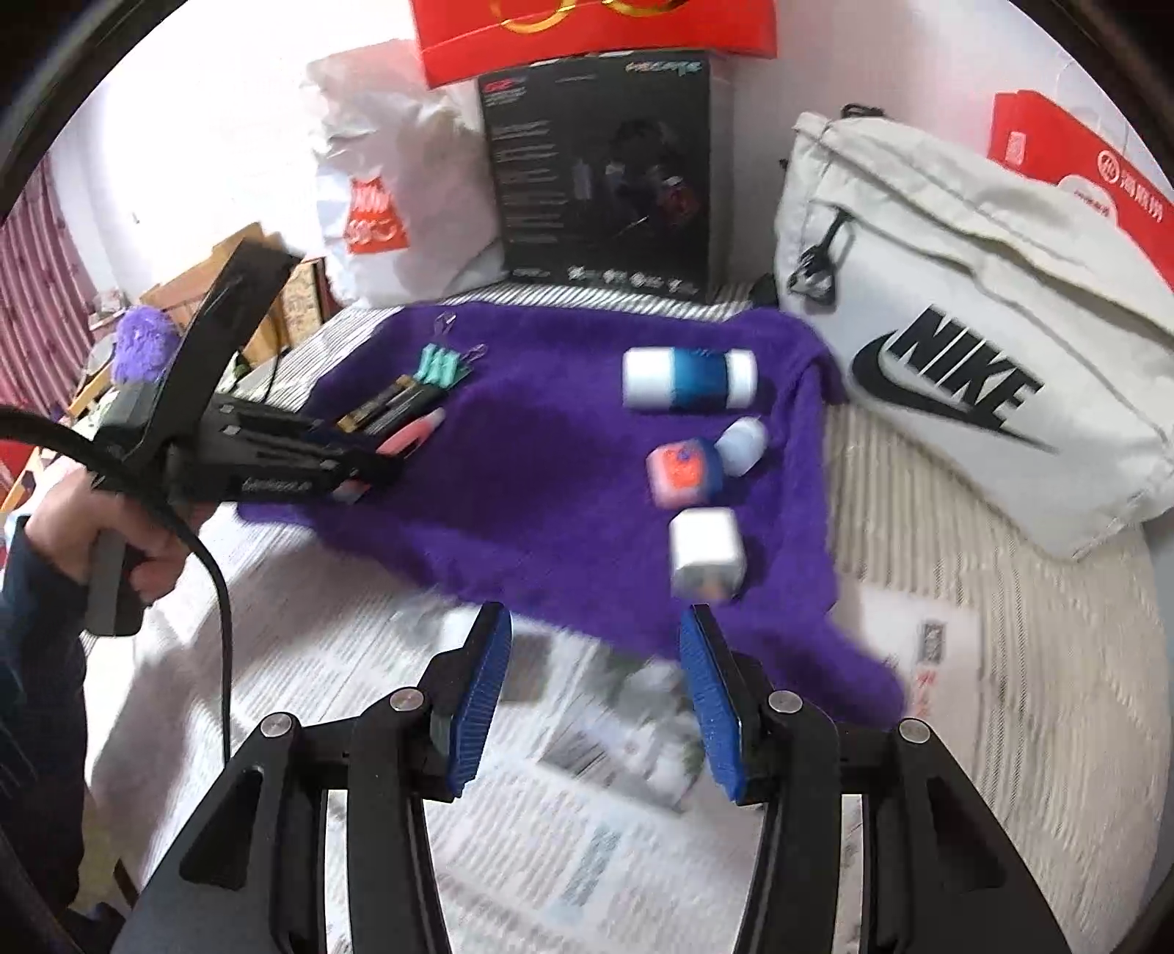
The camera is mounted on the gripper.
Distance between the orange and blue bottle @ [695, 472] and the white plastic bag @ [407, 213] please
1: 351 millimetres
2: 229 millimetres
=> 1: 351 millimetres
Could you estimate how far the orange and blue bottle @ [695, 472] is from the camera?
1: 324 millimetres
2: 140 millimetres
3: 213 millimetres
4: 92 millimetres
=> 3: 213 millimetres
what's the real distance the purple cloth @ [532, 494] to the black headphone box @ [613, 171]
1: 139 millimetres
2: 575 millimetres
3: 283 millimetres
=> 3: 283 millimetres
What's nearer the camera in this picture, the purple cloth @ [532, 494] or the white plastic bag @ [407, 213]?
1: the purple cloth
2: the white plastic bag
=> 1: the purple cloth
